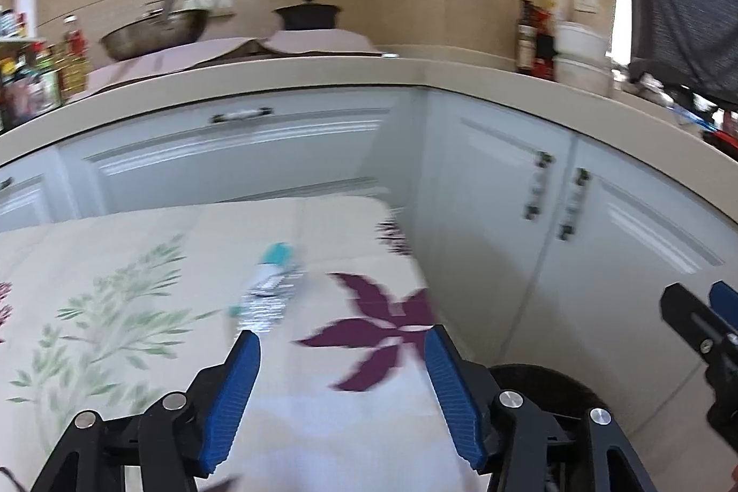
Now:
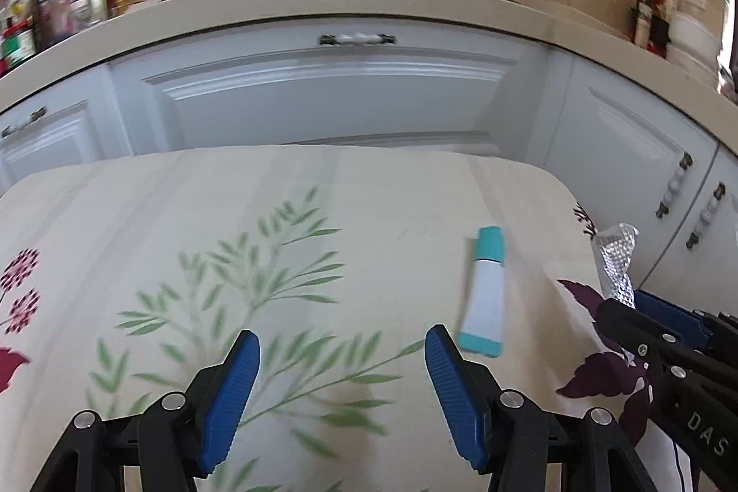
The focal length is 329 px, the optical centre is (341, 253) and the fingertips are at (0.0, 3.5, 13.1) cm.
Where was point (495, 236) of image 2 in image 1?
[278, 249]
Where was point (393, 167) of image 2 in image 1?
[237, 215]
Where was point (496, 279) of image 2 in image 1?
[269, 276]
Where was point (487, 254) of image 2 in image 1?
[267, 260]
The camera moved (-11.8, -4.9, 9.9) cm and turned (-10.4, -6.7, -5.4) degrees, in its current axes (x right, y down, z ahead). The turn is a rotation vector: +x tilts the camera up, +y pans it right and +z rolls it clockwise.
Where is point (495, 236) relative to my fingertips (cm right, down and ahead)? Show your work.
Match in image 1: (278, 249)
Lens distortion: too large to triangulate
Depth ≈ 19.3 cm
Right of the camera ≈ 9.8 cm
Down from the camera ≈ -1.1 cm
Offset = (right, down, depth) − fingertips = (9.8, -1.1, 19.3) − (0.0, 3.5, 13.1) = (9.8, -4.6, 6.2) cm
Between the fingers? no
